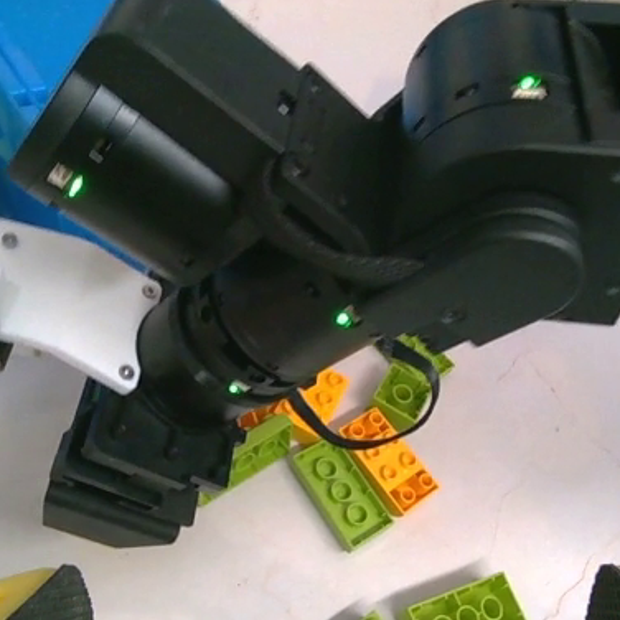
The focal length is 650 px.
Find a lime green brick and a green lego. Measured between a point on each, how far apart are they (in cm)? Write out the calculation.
Lime green brick: pixel (401, 396), depth ≈ 42.1 cm
Green lego: pixel (332, 479), depth ≈ 37.9 cm
Difference across the image ≈ 6.4 cm
Depth difference = 42.1 - 37.9 = 4.2 cm
Total distance = √(difference across the image² + depth difference²) = √(6.4² + 4.2²) = 7.7 cm
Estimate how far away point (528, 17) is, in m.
0.161
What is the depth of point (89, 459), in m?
0.235
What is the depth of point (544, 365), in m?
0.486
